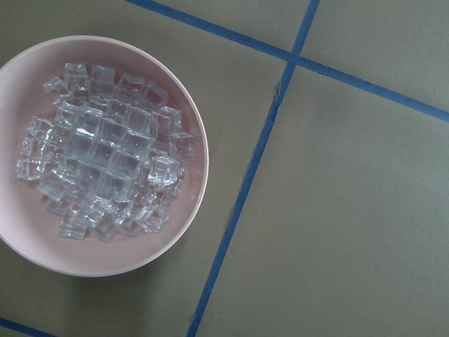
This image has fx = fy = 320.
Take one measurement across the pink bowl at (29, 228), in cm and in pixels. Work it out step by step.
Actual size ≈ 20.1 cm
Edge pixels: (104, 38), (104, 275)
Size in the image = 275 − 38 = 237 px
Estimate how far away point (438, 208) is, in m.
0.38
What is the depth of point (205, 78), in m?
0.36
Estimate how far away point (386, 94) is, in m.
0.36
